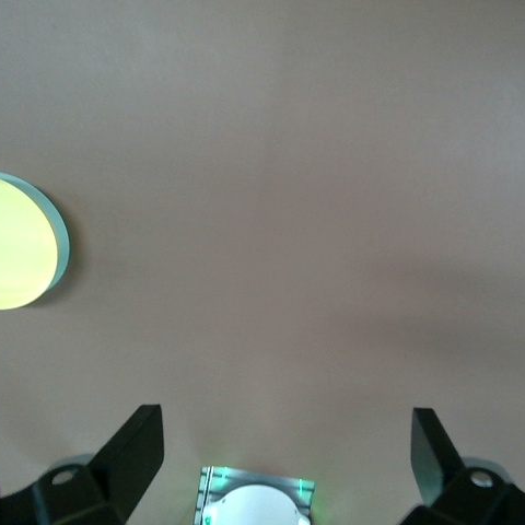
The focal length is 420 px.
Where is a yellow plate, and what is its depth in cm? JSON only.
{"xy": [6, 241], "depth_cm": 56.6}
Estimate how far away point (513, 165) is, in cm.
57.9
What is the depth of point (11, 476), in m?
0.701
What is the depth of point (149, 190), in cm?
57.8
